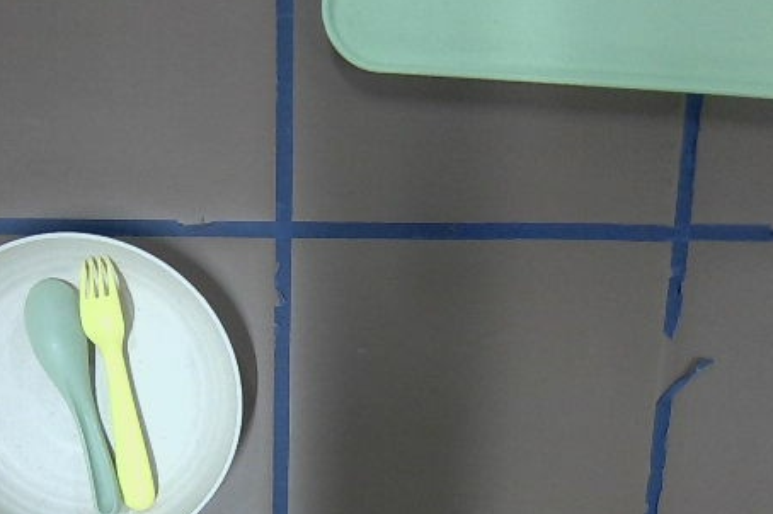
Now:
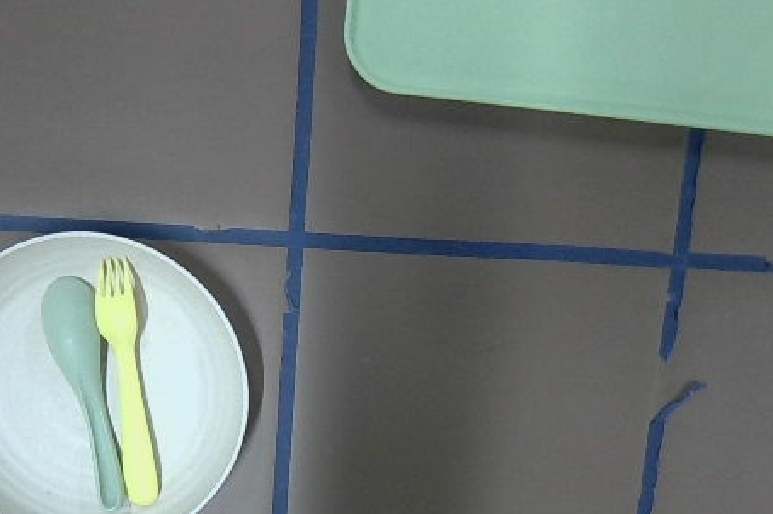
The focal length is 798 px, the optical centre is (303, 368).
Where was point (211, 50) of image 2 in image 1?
[186, 36]
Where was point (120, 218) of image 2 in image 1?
[100, 216]
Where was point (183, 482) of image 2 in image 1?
[180, 484]
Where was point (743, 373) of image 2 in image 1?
[751, 346]
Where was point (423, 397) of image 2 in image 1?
[421, 386]
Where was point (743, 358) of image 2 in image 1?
[750, 331]
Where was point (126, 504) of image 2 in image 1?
[123, 509]
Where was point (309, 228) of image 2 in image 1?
[296, 217]
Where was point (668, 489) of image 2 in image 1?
[677, 469]
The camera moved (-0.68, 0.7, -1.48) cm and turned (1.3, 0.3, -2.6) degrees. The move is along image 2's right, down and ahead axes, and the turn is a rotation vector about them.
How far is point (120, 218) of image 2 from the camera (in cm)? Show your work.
In image 1: (100, 216)
Lens distortion: small
Corrected for the turn = (100, 216) rotated by (-1.3, -0.3, 2.6) degrees = (103, 225)
Shift in x = 103 − 120 = -17 px
Pixels from centre = 103 − 303 = -200 px
Depth = (focal length × move right − pixels from centre × move ahead) ÷ shift = (798 × (-0.68) − (-200) × (-1.48)) ÷ (-17) = (-542.64 − 296) ÷ (-17) = -838.64 ÷ (-17) = 49.3 cm
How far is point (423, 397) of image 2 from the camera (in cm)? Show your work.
In image 1: (421, 386)
Lens distortion: small
Corrected for the turn = (421, 386) rotated by (-1.3, -0.3, 2.6) degrees = (415, 409)
Shift in y = 409 − 397 = 12 px
Pixels from centre = 409 − 368 = 41 px
Depth = (focal length × move down − pixels from centre × move ahead) ÷ shift = (798 × 0.7 − 41 × (-1.48)) ÷ 12 = (558.6 − (-60.68)) ÷ 12 = 619.28 ÷ 12 = 51.6 cm
